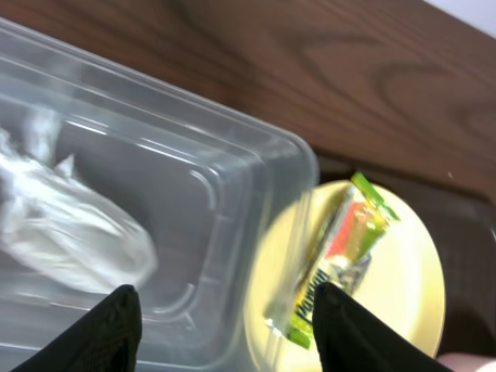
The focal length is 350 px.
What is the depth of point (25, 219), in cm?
20.7
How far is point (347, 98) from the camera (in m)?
0.312
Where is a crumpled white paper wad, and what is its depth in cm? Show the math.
Pixel: (59, 222)
Endpoints: (0, 249), (85, 185)
Size in the image = sqrt((85 - 0)^2 + (249 - 185)^2) = 106 px
Actual size: about 6.2 cm
Depth = focal length * actual size / size in the image = 350 * 6.2 / 106 = 20.5 cm
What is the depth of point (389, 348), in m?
0.061
